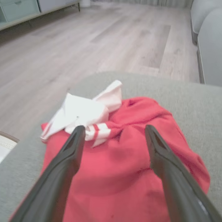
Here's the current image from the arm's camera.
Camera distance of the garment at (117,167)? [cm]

~11.0 cm

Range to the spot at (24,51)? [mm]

~1364 mm

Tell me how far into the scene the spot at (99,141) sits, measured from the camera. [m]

~0.136 m

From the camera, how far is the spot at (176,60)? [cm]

~119.6 cm

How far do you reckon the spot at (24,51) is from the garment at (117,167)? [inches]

~62.2 in

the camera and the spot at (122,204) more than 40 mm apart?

yes

